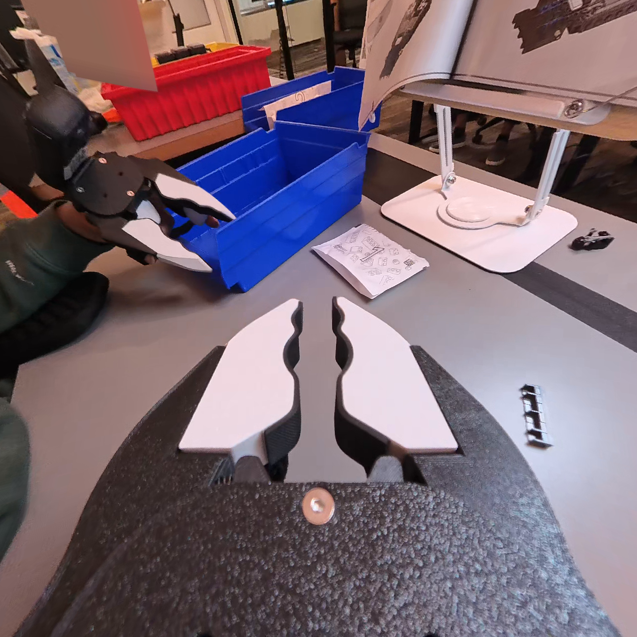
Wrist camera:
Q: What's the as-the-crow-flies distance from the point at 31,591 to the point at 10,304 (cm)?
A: 31.2 centimetres.
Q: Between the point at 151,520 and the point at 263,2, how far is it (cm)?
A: 778.4 centimetres.
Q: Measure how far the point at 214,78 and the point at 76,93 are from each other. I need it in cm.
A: 63.5 centimetres.
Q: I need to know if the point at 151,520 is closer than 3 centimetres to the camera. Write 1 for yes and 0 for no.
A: 0
